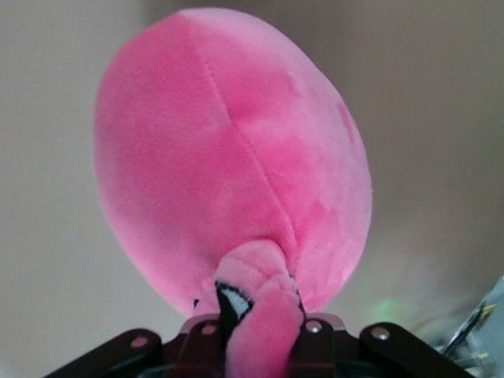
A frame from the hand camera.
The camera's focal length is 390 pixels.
Input: How wide is the round hot-pink plush toy at (230, 155) where the fingers would close on it? Answer in a sentence.
Output: The true width of the round hot-pink plush toy at (230, 155) is 11.3 centimeters.
